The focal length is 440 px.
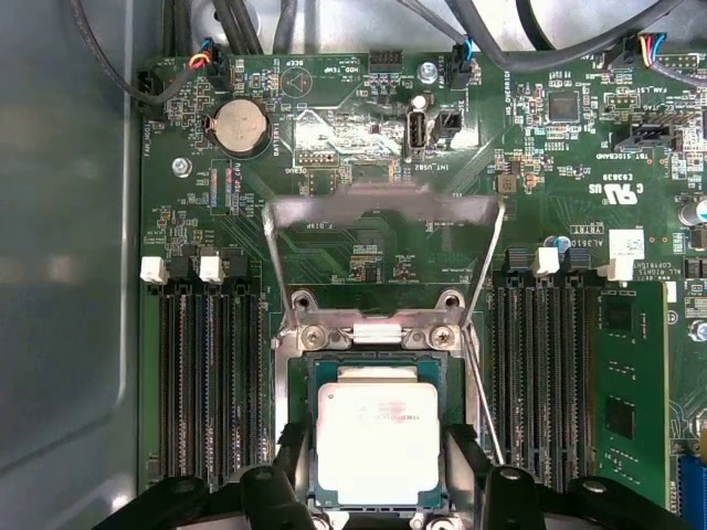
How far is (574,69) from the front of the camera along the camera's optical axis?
0.546 ft

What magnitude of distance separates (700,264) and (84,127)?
22.1 centimetres

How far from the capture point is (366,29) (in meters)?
0.18

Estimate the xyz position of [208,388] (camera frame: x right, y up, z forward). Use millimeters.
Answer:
(-53, -44, 164)

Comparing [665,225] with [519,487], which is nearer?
[519,487]

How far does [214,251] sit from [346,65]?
87 mm

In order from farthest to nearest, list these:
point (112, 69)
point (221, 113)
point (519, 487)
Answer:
point (221, 113) → point (112, 69) → point (519, 487)

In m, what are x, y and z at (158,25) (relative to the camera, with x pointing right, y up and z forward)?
(-0.080, 0.101, 0.180)

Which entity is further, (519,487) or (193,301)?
(193,301)

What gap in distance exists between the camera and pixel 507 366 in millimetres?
161

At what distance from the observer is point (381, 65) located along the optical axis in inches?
6.51

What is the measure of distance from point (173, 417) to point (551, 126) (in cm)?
18.0

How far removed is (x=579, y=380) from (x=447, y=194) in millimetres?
83

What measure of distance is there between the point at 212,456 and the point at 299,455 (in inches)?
2.08

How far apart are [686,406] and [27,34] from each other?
243 millimetres

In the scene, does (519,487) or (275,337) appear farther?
(275,337)

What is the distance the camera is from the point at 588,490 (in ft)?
0.34

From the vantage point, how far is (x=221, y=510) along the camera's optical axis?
3.94 inches

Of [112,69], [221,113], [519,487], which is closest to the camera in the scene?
[519,487]

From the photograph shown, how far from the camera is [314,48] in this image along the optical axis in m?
0.18

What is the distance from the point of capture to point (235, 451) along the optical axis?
0.532ft

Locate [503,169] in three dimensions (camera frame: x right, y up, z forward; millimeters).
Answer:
(58, 38, 166)

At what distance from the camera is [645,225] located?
163 mm
